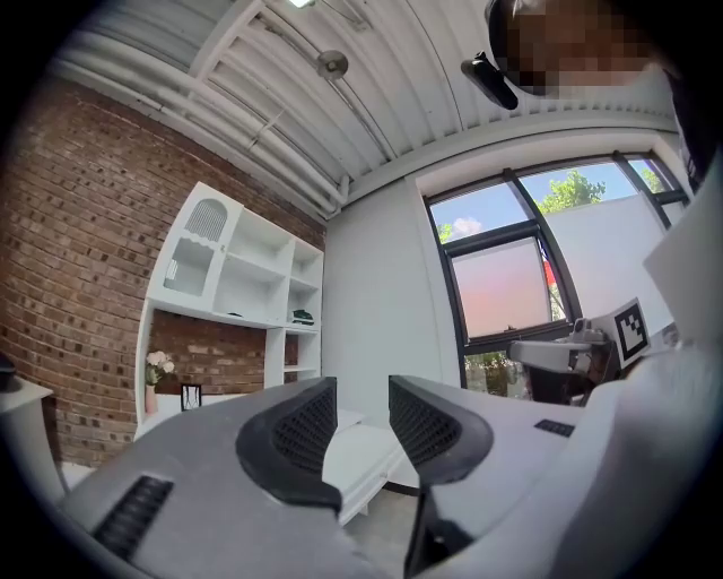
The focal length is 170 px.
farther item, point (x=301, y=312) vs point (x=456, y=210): point (x=456, y=210)
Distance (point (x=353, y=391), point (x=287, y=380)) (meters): 0.5
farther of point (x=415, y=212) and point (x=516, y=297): point (x=415, y=212)
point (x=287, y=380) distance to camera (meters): 1.2
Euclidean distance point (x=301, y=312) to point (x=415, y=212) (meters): 1.3
